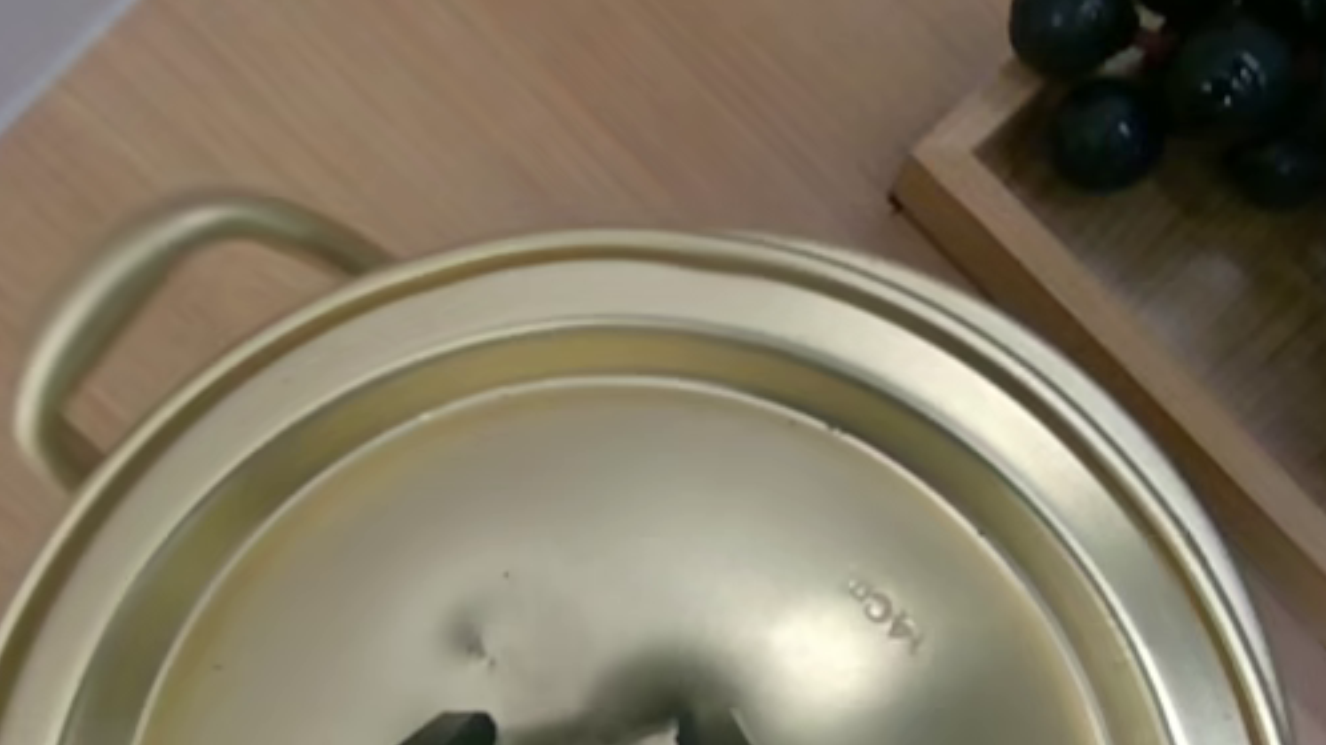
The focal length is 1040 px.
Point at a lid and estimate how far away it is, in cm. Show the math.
Position in the image: (576, 488)
Endpoints: (34, 571), (1280, 721)
Apparent span = sqrt((1280 - 34)^2 + (721 - 571)^2) = 1255 px
Physical span: about 16.3 cm
Distance from the camera = focal length * physical span / apparent span = 1040 * 16.3 / 1255 = 13.5 cm
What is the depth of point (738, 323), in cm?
13.9
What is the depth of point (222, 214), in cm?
13.2
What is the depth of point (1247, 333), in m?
0.20
